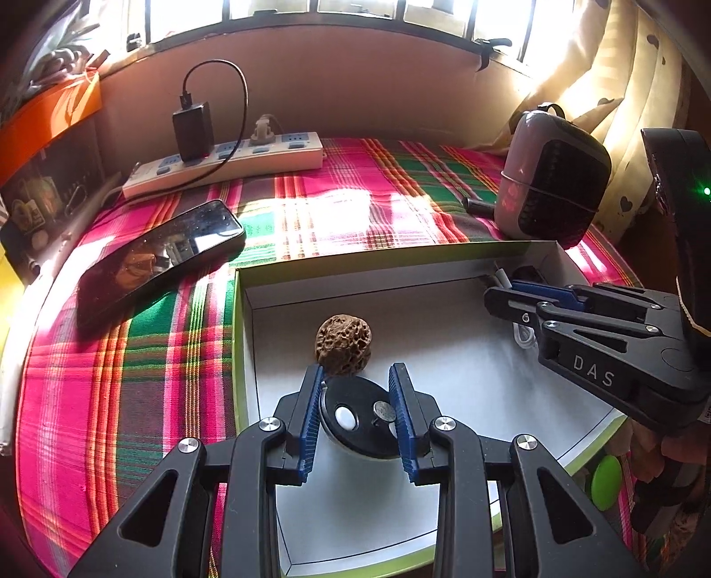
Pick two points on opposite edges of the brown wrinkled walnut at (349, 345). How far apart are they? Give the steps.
True size: about 2.5 cm
Endpoints: (315, 345), (369, 345)
Apparent size = 369 - 315 = 54 px
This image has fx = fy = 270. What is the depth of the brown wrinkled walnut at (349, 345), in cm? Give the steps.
Depth = focal length * true size / apparent size = 270 * 2.5 / 54 = 12.5 cm
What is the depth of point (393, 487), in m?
0.10
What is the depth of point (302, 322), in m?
0.15
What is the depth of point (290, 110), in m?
0.35
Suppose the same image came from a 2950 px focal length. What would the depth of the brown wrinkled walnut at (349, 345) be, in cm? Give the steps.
Depth = focal length * true size / apparent size = 2950 * 2.5 / 54 = 136.6 cm
